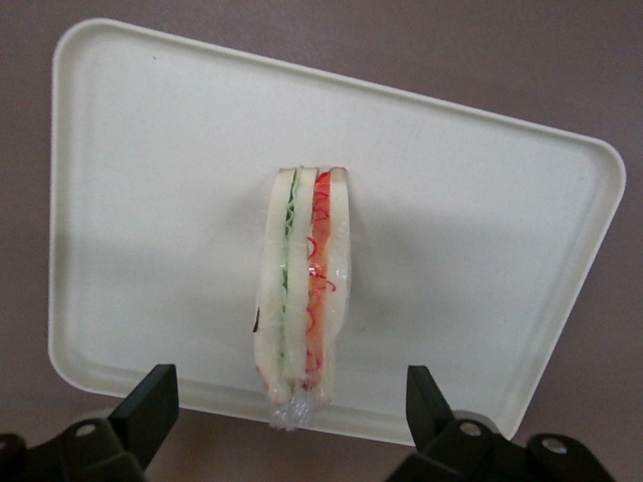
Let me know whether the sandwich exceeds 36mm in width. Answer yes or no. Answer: yes
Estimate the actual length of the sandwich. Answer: around 148mm
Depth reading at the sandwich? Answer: around 218mm
